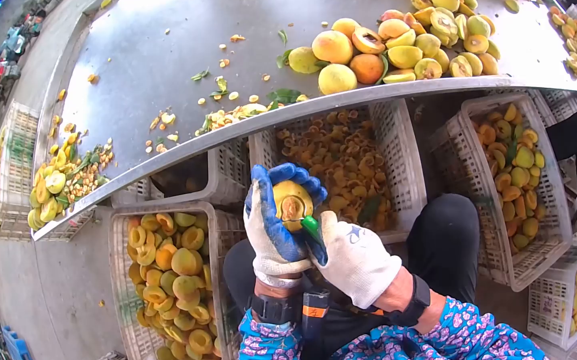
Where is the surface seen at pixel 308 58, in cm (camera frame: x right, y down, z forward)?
(3.0, -21.6, 39.7)

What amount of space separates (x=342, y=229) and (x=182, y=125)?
1.156ft

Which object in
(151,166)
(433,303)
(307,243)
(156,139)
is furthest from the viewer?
(156,139)

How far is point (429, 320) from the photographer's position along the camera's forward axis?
0.675 feet

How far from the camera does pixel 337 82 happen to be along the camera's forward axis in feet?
1.203

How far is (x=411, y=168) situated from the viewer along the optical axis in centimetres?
50.3

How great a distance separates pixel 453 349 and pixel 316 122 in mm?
747

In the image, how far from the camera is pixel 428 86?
1.105ft

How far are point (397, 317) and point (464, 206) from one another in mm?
205

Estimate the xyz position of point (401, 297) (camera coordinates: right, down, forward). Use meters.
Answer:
(0.119, 0.123, 0.219)

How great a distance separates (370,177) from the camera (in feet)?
2.217

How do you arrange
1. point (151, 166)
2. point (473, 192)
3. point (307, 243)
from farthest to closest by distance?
point (473, 192) > point (151, 166) > point (307, 243)

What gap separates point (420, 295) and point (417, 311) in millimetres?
19

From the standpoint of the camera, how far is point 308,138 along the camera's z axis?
0.801m

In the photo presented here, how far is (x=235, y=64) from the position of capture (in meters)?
0.445

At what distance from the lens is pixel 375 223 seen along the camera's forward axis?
64.6 cm

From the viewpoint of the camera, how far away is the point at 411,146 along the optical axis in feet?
1.633

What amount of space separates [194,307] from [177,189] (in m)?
0.397

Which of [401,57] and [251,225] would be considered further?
[401,57]

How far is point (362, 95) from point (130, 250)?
67.3 cm

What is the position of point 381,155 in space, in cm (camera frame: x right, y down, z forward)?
(27.3, -7.8, 69.3)

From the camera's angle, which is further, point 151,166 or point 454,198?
point 151,166

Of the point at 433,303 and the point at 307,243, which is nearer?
the point at 433,303
